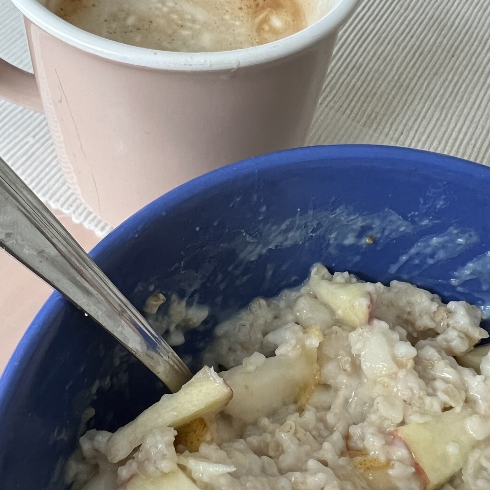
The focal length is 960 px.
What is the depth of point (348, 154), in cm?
23.3
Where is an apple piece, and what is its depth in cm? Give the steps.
Pixel: (173, 412)
Opposite edges: (107, 451), (223, 382)
Apparent span = sqrt((223 - 107)^2 + (451 - 382)^2) = 135 px
Actual span: about 3.1 cm
Depth = focal length * actual span / apparent span = 960 * 3.1 / 135 = 22.0 cm
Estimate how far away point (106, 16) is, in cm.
26.5
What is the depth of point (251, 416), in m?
0.238
